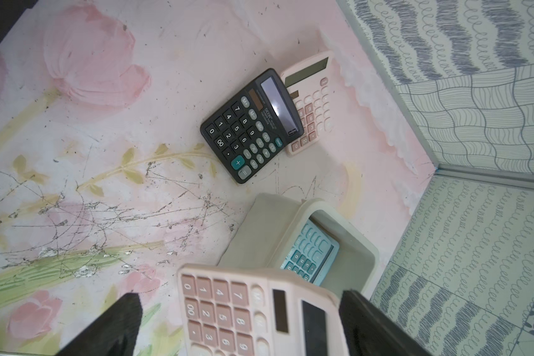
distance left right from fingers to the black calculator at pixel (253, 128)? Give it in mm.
That's 21 millimetres right.
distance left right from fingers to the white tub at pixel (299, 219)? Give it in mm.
That's 73 millimetres right.
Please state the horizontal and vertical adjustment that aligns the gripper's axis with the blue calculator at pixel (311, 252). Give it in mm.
Move 124 millimetres right and 178 millimetres down.
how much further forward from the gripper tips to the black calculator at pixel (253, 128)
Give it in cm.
28.6 centimetres.
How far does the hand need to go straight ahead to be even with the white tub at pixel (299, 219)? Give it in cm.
About 15.5 centimetres, forward only.
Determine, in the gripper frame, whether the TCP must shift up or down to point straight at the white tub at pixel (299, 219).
It's down.
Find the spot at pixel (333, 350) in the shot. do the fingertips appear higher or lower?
In the shot, the fingertips appear higher than the spot at pixel (333, 350).
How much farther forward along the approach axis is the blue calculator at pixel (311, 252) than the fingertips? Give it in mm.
About 217 millimetres, forward only.
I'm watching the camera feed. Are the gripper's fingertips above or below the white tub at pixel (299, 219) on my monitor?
The gripper's fingertips appear below the white tub at pixel (299, 219) in the picture.
